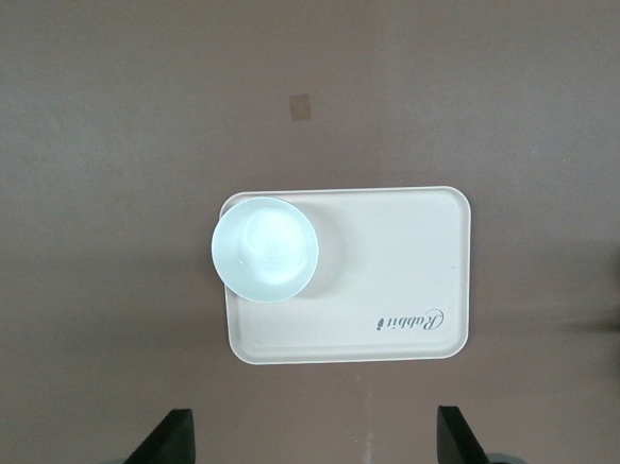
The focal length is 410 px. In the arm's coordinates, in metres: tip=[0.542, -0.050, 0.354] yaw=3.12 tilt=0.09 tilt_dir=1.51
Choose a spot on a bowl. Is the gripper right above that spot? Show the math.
Bowl: at (266, 246)
Spot straight below the gripper: (336, 258)
Error right in the picture: about -0.084 m
Error up in the picture: about 0.018 m
Picture right, in the arm's axes = (cos(yaw), sin(yaw)) = (cos(3.12), sin(3.12)) = (-1.000, 0.022)
Picture up, in the arm's axes = (-sin(yaw), cos(yaw)) = (-0.022, -1.000)
Move = error right * picture right + error up * picture up = -0.084 * (-1.000, 0.022) + 0.018 * (-0.022, -1.000) = (0.084, -0.020) m
Goal = tip + move = (0.542, -0.050) + (0.084, -0.020) = (0.626, -0.070) m
Length of the move = sqrt(0.084^2 + (-0.020)^2) = 0.086 m
Lined up (within 0.02 m)? 0.086 >= 0.02, so no
